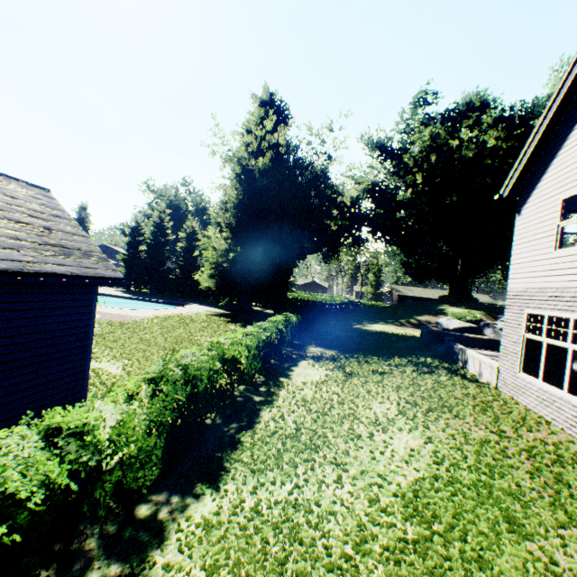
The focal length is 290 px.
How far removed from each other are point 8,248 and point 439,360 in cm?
1563

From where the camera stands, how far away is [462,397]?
27.9ft

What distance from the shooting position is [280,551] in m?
3.67

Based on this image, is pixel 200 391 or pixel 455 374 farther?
pixel 455 374

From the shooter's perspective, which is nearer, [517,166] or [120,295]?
[517,166]

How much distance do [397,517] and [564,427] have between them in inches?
229

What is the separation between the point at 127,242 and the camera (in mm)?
45250

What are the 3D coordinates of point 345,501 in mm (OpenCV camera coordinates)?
(916, 3412, 4617)

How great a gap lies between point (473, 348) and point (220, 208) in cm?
3671

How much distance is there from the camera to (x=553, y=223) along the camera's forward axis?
8.21 metres

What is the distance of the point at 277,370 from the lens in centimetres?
1228

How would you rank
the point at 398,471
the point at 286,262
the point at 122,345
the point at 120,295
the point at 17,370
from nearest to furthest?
1. the point at 398,471
2. the point at 17,370
3. the point at 122,345
4. the point at 286,262
5. the point at 120,295

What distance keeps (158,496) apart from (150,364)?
7535mm

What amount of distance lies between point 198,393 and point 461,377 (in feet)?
31.9

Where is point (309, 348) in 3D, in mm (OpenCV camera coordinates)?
(1300, 3679, 17703)

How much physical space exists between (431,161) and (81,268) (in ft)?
135

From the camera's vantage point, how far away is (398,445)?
6.19 m

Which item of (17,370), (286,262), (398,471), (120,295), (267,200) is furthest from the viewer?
(120,295)

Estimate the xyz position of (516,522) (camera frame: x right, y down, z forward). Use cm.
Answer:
(311, 319, 394)

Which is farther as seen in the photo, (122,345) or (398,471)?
(122,345)

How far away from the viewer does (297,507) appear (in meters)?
4.50

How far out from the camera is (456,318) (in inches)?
1192

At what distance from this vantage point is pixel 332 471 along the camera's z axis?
17.6 ft
